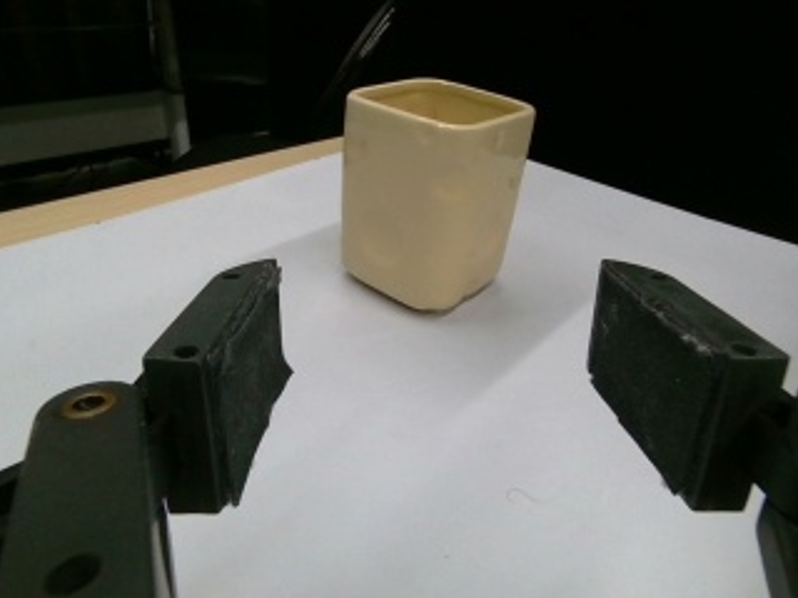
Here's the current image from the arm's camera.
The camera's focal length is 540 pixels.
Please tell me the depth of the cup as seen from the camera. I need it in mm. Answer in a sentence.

From the lens, the cup is about 249mm away.

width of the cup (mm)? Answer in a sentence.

The cup has a width of 94mm.

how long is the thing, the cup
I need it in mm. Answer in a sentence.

The span of the cup along its longest direction is 134mm.

